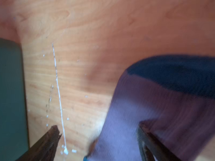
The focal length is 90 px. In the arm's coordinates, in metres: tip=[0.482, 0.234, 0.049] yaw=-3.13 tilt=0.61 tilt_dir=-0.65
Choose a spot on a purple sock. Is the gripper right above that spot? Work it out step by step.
Purple sock: pixel (153, 97)
Spot straight below the gripper: (106, 118)
Offset right in the picture ~ 0.049 m
Offset up in the picture ~ 0.032 m
Picture right, in the arm's axes = (cos(yaw), sin(yaw)) = (cos(-3.13), sin(-3.13)) = (-1.000, -0.012)
Picture up, in the arm's axes = (-sin(yaw), cos(yaw)) = (0.012, -1.000)
Move = offset right * picture right + offset up * picture up = 0.049 * (-1.000, -0.012) + 0.032 * (0.012, -1.000) = (-0.049, -0.033) m
New position = tip + move = (0.482, 0.234) + (-0.049, -0.033) = (0.433, 0.201) m
Length of the move = sqrt((-0.049)**2 + (-0.033)**2) = 0.059 m
Lined up (within 0.02 m)? 0.059 >= 0.02, so no
